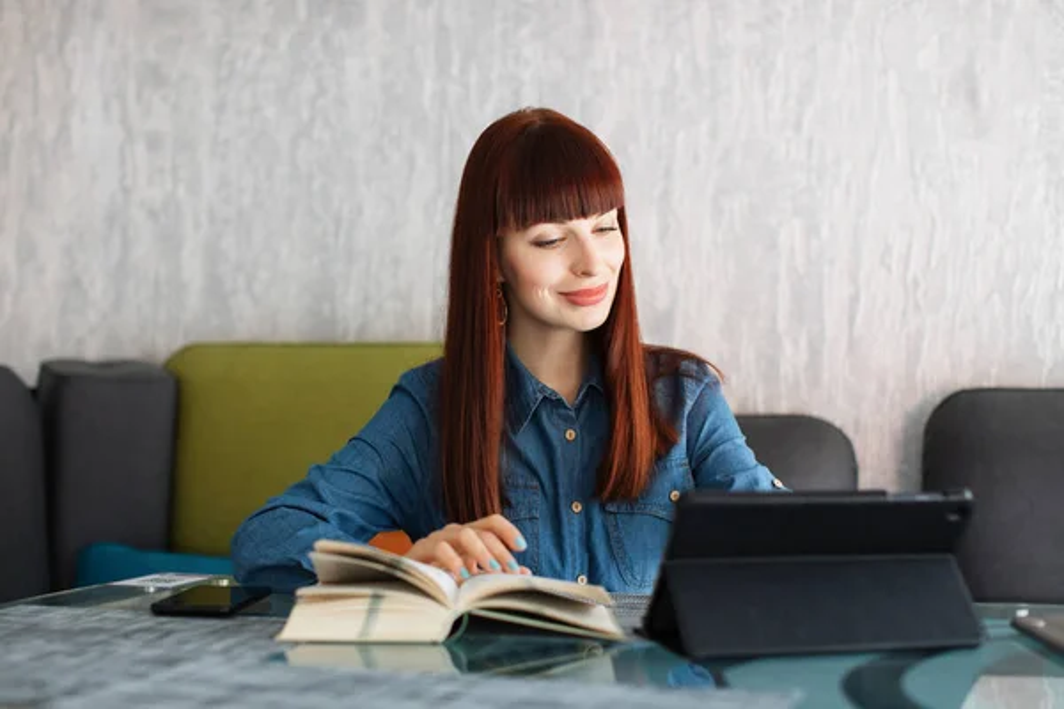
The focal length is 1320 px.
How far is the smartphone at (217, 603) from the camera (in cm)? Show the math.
Edge pixels: (150, 608), (269, 591)
Actual size across the line of sight ≈ 10.5 cm
Size in the image = √((269 − 150)² + (608 − 591)²) = 120 px
Depth = focal length × actual size / size in the image = 1320 × 10.5 / 120 = 115.5 cm
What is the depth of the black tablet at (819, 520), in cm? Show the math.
Edge pixels: (672, 526), (969, 522)
Actual size across the line of sight ≈ 21.5 cm
Size in the image = √((969 − 672)² + (526 − 522)²) = 297 px
Depth = focal length × actual size / size in the image = 1320 × 21.5 / 297 = 95.6 cm
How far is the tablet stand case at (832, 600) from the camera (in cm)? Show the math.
Edge pixels: (645, 612), (973, 604)
Actual size across the line of sight ≈ 24.0 cm
Size in the image = √((973 − 645)² + (612 − 604)²) = 328 px
Depth = focal length × actual size / size in the image = 1320 × 24.0 / 328 = 96.6 cm
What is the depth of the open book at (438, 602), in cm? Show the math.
Edge pixels: (295, 591), (610, 595)
Actual size across the line of sight ≈ 24.0 cm
Size in the image = √((610 − 295)² + (595 − 591)²) = 315 px
Depth = focal length × actual size / size in the image = 1320 × 24.0 / 315 = 100.6 cm
